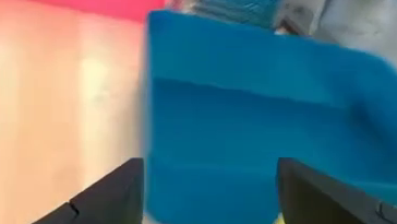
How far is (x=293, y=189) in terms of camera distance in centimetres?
9.5

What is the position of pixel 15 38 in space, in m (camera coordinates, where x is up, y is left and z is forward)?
(0.072, 0.179, 0.332)

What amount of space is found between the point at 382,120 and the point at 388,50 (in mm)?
3140

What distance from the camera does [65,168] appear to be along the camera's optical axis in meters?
0.237

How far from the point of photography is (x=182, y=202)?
20.6cm

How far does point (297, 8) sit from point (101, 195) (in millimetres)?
3329

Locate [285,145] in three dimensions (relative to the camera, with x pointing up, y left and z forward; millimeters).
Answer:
(-31, -78, 327)

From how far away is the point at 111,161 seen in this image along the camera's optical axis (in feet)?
0.834

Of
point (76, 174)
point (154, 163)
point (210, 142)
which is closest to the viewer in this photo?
point (154, 163)

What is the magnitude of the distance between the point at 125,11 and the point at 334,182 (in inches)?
14.73

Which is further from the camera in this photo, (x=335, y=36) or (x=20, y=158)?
(x=335, y=36)

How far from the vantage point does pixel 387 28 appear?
3.547 meters

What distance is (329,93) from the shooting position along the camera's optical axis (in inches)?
15.43

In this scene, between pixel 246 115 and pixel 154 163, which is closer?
pixel 154 163

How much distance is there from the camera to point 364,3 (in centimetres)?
390.4

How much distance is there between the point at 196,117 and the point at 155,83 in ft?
0.180

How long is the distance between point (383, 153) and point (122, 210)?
0.337 m

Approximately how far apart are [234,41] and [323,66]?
0.100 m

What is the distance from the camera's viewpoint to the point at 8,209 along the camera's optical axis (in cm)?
20.2

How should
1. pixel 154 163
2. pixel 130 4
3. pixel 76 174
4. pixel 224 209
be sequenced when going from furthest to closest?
pixel 130 4 → pixel 76 174 → pixel 224 209 → pixel 154 163

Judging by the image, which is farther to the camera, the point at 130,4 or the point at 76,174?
the point at 130,4

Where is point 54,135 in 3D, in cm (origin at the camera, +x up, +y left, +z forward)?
(-1.7, 10.7, 25.6)

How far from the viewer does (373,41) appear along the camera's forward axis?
3161 mm
